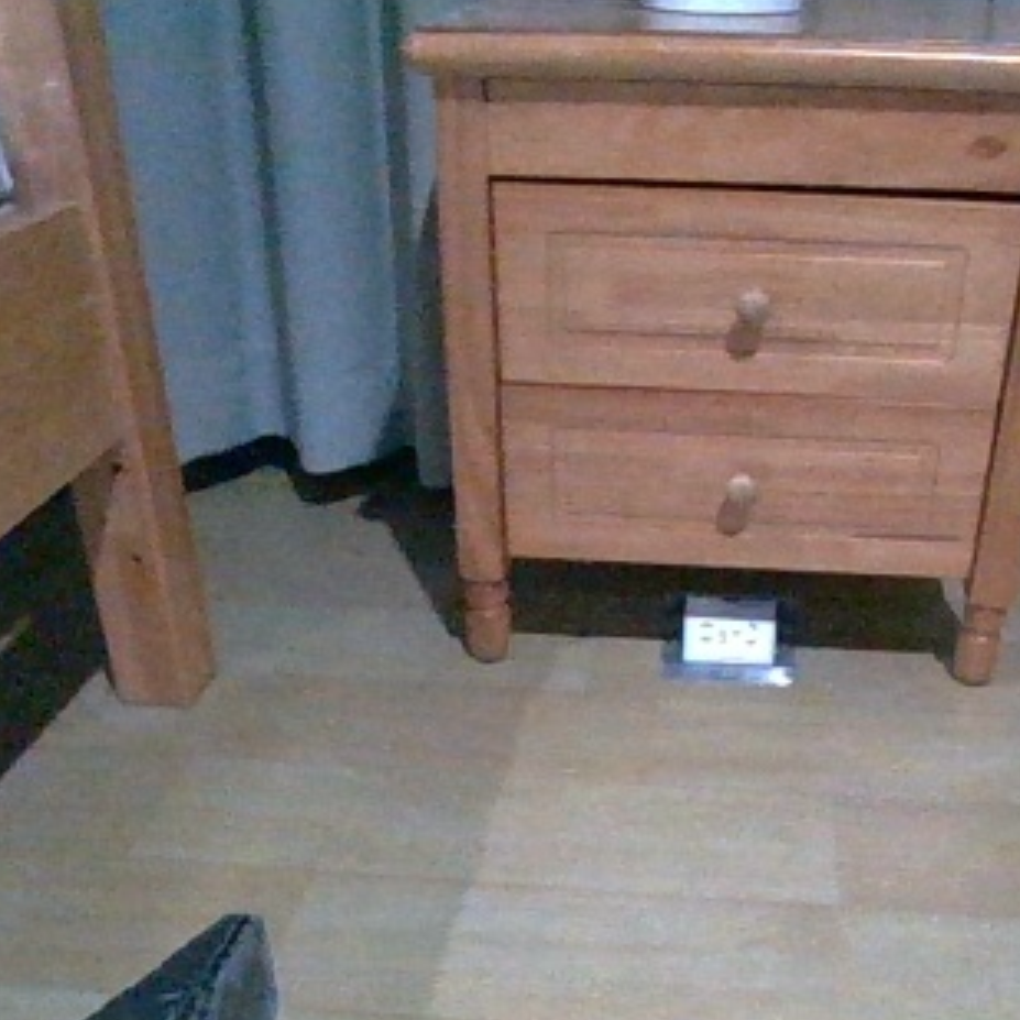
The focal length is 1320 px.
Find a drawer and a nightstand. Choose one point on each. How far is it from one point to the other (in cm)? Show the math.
Drawer: pixel (632, 285), depth ~ 93.5 cm
Nightstand: pixel (757, 259), depth ~ 92.5 cm
Difference across the image ~ 9.0 cm
Depth difference = 93.5 - 92.5 = 1.0 cm
Total distance = sqrt(difference across the image**2 + depth difference**2) = sqrt(9.0**2 + 1.0**2) = 9.1 cm
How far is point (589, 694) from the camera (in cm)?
111.1
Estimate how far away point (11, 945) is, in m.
0.819
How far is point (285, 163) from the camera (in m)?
1.142
